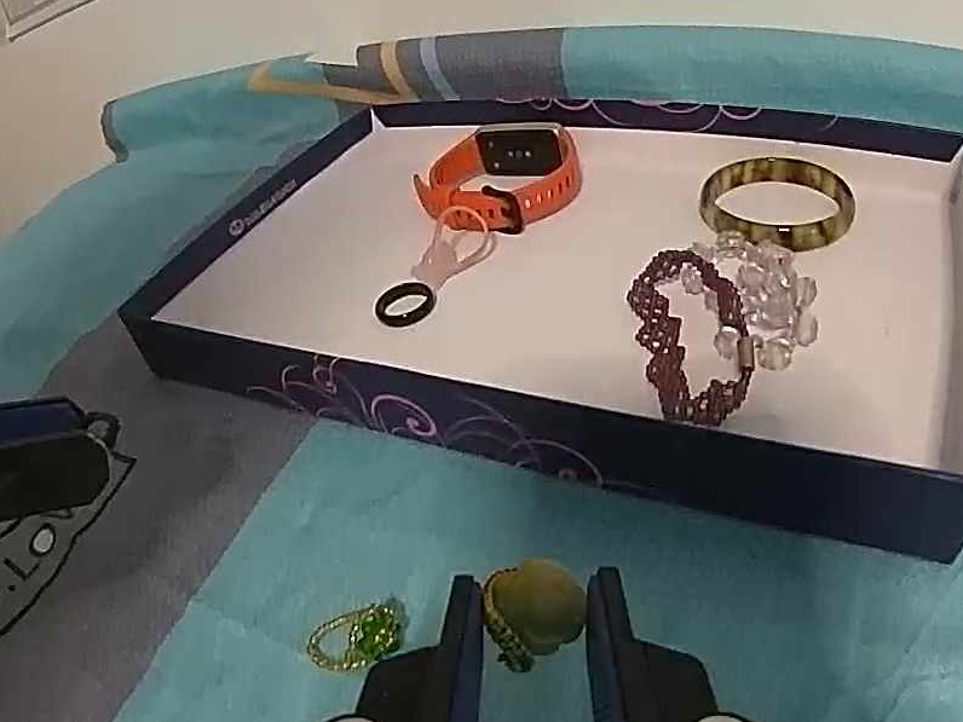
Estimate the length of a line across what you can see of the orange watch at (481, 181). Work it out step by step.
Actual size ≈ 7.2 cm
Edge pixels: (414, 186), (581, 175)
Apparent size = √((581 − 414)² + (186 − 175)²) = 167 px
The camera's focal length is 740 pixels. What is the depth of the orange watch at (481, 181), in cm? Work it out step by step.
Depth = focal length × actual size / apparent size = 740 × 7.2 / 167 = 31.9 cm
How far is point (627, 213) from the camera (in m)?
0.293
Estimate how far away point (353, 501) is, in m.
0.212
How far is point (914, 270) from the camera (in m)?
0.239
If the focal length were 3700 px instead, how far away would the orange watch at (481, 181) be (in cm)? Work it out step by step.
Depth = focal length × actual size / apparent size = 3700 × 7.2 / 167 = 159.5 cm
